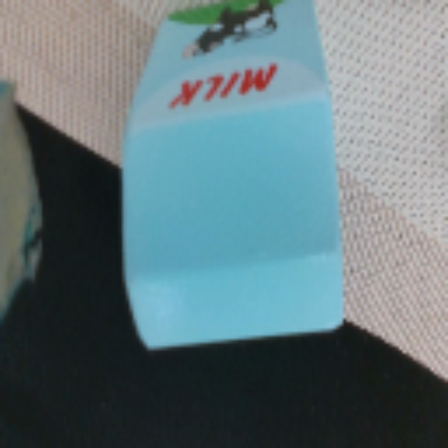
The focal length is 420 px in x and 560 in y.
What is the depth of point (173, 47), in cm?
10.9
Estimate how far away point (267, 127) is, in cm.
8.6
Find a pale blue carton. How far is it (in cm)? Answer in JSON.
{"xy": [236, 201], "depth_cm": 8.6}
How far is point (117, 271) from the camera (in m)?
0.161
